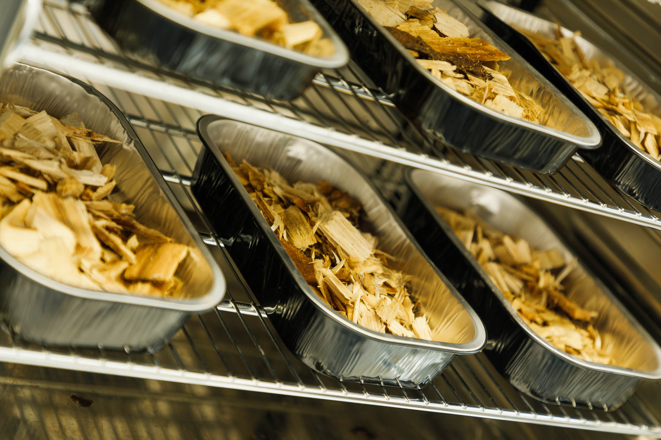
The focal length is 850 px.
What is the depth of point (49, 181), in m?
0.392
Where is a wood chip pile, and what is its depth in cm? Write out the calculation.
Position in the image: (335, 250)
Endpoints: (226, 154), (428, 340)
Size in the image = √((428 - 226)² + (340 - 154)²) = 275 px
True size ≈ 14.9 cm
Depth = focal length × true size / size in the image = 850 × 14.9 / 275 = 46.1 cm
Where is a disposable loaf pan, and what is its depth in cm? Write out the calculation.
Position in the image: (289, 283)
Endpoints: (197, 123), (435, 374)
Size in the image = √((435 - 197)² + (374 - 123)²) = 346 px
True size ≈ 17.4 cm
Depth = focal length × true size / size in the image = 850 × 17.4 / 346 = 42.7 cm
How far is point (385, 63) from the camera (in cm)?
41.5
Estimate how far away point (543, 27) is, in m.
0.543
